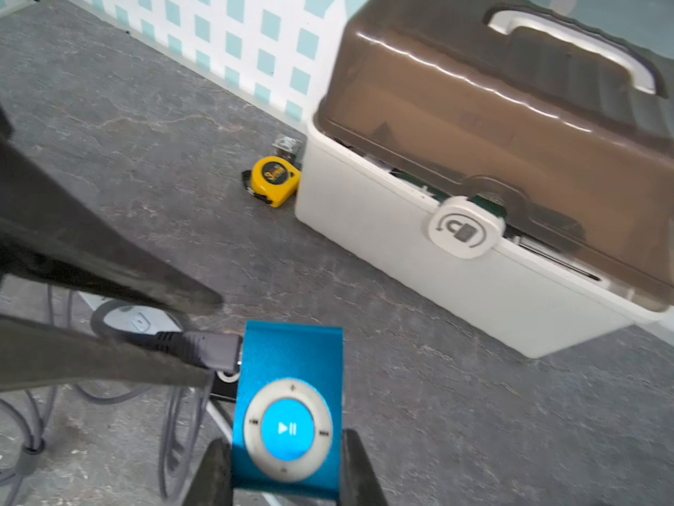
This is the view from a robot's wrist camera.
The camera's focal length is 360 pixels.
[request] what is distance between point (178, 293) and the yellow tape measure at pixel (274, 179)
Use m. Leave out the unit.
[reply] 0.355
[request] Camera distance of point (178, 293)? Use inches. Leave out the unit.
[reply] 3.7
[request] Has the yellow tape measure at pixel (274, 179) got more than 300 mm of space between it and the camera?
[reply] yes
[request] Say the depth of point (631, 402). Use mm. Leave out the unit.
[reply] 442
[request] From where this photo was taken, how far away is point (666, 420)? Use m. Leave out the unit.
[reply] 0.443
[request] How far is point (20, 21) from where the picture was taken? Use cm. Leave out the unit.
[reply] 50.1
